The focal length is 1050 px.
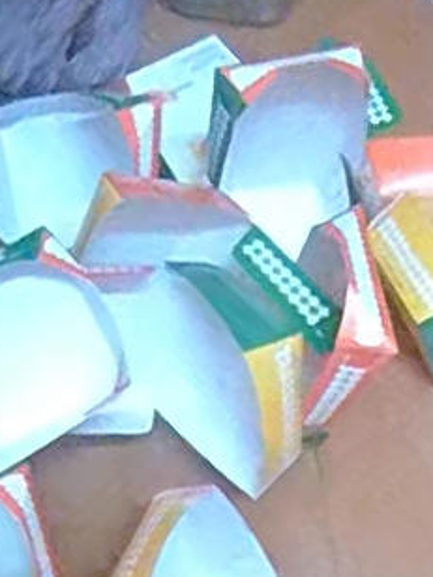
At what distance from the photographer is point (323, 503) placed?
2.416ft

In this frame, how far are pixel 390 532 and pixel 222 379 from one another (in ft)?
0.53

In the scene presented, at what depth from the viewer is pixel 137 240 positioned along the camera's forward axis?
747mm

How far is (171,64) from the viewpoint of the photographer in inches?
35.32

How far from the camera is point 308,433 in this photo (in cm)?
70.8

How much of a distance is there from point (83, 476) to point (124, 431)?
6.2 centimetres

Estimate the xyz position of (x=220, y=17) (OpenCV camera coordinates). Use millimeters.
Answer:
(4, -275, 1078)

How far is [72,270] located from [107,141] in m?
0.35

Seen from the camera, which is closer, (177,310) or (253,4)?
(177,310)

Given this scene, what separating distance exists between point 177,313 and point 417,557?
0.769 ft

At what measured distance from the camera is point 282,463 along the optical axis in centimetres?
65.8

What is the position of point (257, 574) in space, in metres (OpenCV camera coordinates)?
(0.026, 0.179, 0.654)

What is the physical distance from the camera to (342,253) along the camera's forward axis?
0.64 metres

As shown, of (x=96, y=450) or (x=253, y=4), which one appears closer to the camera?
(x=96, y=450)

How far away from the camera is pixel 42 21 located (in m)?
1.03

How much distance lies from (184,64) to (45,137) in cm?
13.7

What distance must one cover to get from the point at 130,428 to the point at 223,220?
0.17m

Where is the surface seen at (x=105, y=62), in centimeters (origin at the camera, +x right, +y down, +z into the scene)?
(-10.3, -21.1, 99.2)

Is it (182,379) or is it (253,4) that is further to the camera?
(253,4)

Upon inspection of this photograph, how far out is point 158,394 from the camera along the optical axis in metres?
0.71

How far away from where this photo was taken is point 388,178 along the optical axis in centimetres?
78.9
